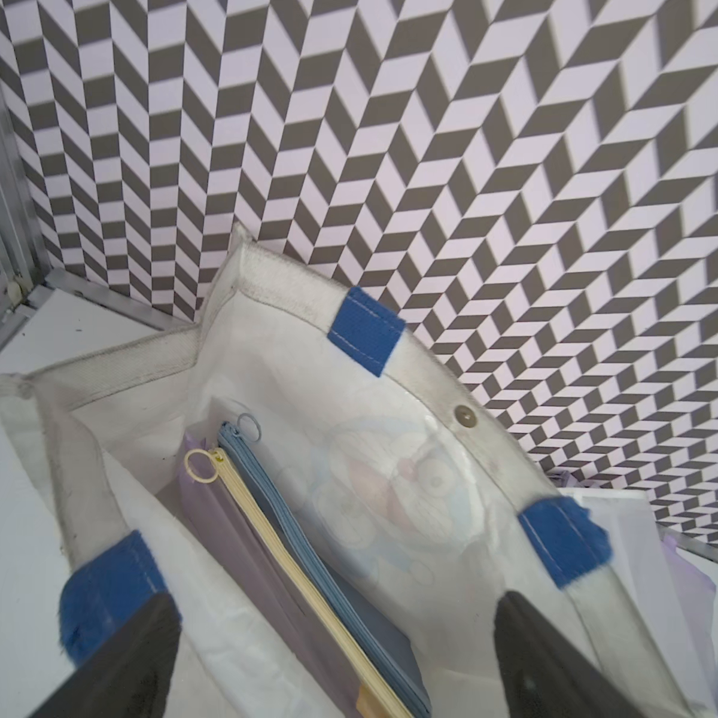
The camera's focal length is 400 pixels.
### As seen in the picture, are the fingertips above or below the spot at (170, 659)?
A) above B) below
A)

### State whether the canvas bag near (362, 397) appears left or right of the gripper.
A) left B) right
B)

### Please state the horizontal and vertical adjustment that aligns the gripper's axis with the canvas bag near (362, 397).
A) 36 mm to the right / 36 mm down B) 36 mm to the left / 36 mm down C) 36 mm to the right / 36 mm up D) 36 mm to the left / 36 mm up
A)

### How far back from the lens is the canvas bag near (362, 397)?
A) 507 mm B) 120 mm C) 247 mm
C)

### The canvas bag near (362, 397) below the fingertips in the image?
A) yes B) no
B)

